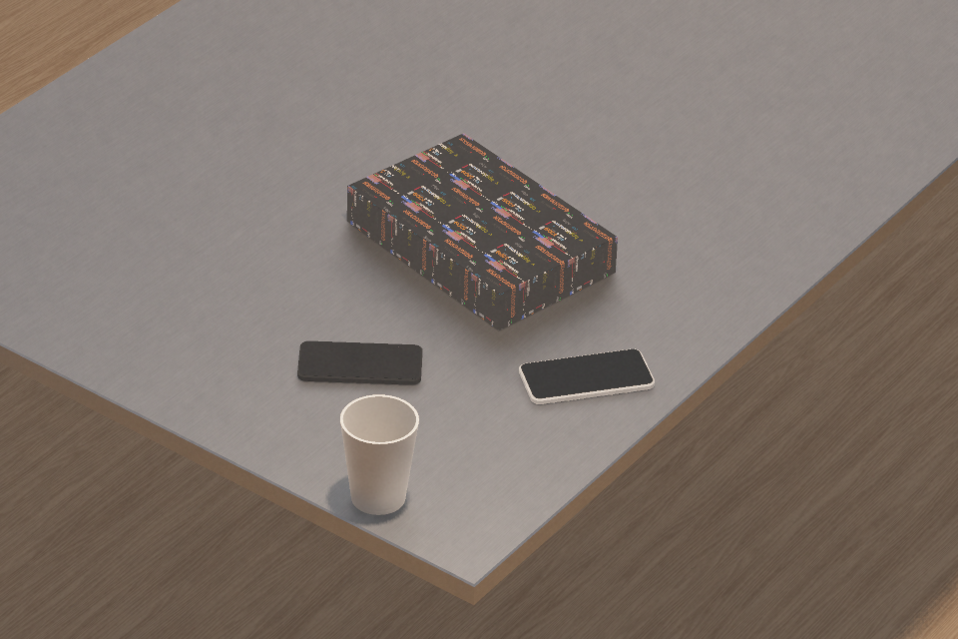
Input: Tell me how far it is between the cup @ (378, 451) and the box @ (482, 231). I need it in meters.
Output: 0.50 meters
Input: How far is the phone @ (360, 362) from me, looking through this camera? I need it in meters.
Output: 3.93 meters
Input: How long is the phone @ (360, 362) from one end to the other? I need it in meters.
Output: 0.14 meters
Input: How long is the cup @ (378, 451) at its longest point? I need it in meters.
Output: 0.13 meters
Input: Does the cup @ (378, 451) surpass 0.03 meters in width? Return a boolean.
Output: true
